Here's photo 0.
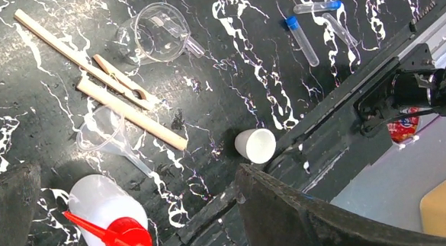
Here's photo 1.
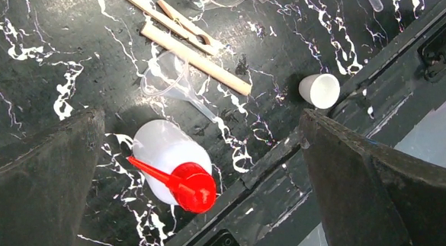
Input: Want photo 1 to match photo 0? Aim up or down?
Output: Up
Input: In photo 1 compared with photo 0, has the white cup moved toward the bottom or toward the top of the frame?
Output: Toward the top
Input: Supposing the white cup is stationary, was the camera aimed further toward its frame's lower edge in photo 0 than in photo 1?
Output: No
